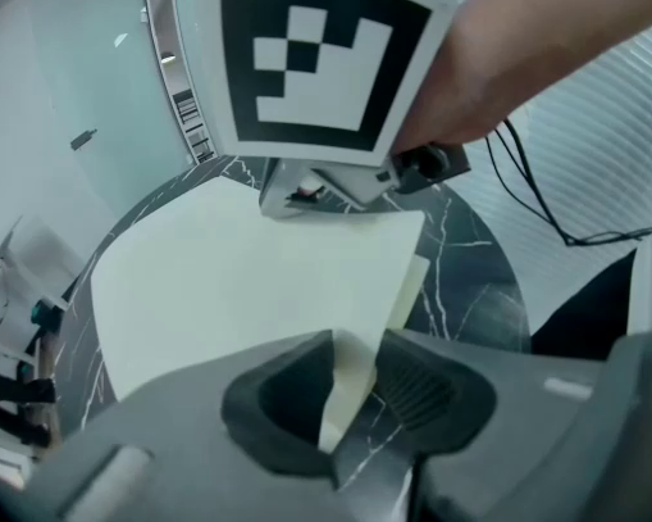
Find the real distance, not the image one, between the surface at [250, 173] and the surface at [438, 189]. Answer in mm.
380 mm

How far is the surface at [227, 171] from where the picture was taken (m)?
0.41 m

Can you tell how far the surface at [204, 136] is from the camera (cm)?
175 cm

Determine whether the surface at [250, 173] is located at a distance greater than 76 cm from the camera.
no

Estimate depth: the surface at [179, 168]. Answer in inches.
59 in

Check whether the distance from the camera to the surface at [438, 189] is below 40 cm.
yes

